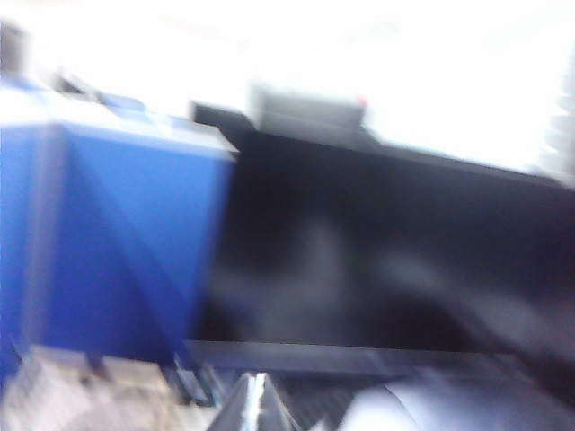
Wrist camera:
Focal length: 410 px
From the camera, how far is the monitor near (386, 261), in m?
0.627 m
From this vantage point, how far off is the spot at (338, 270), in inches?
24.2 in
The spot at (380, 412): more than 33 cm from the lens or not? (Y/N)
Y
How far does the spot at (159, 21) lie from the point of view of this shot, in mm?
2007 mm
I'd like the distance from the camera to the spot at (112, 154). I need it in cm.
62.3 cm
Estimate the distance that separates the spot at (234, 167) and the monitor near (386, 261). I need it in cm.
27.3 cm
